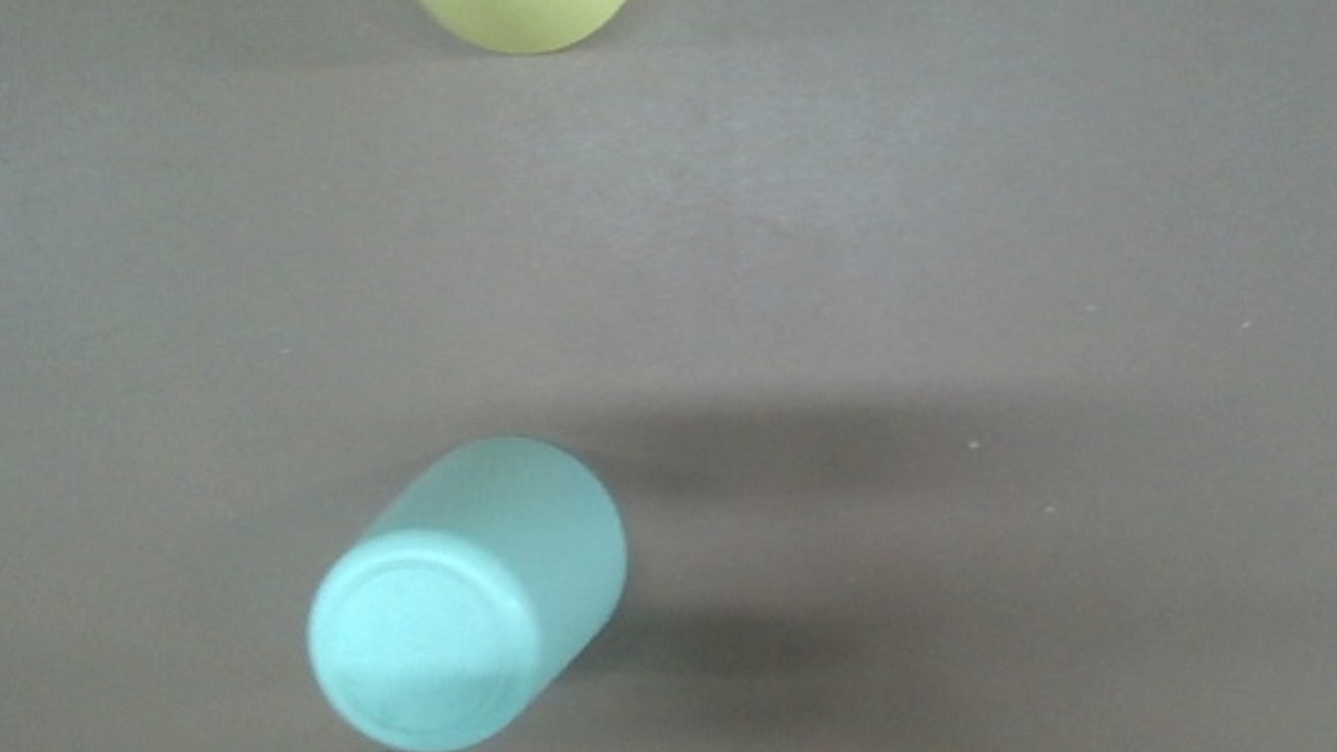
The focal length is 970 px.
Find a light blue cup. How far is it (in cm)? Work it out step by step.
Pixel: (486, 578)
Edge pixels: (384, 512), (550, 678)
Span in pixels = sqrt((550 - 384)^2 + (678 - 512)^2) = 235 px
True span: about 5.9 cm
Depth = focal length * true span / span in pixels = 970 * 5.9 / 235 = 24.4 cm
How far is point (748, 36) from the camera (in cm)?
28.6
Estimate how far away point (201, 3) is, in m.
0.29
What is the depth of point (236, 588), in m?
0.31
